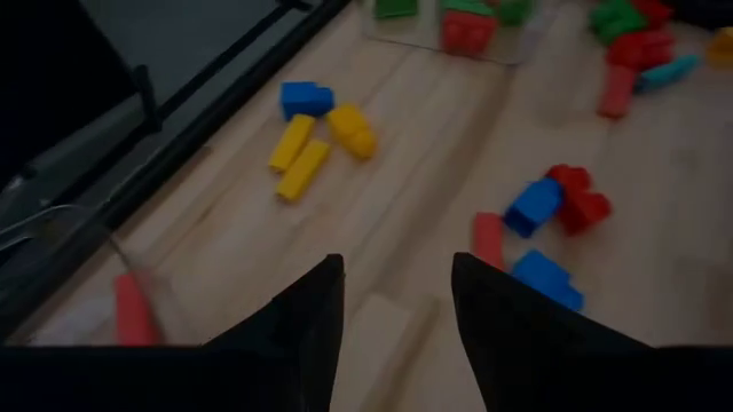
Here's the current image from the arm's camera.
How much more forward travel do the fingers need to be level with the red block near x=487, y=221? I need it in centimetres. Number only.
Answer:
22.9
Do you know how far the fingertips are from the small blue block near x=535, y=205? I need it in centimetres. Number only.
Answer:
26.9
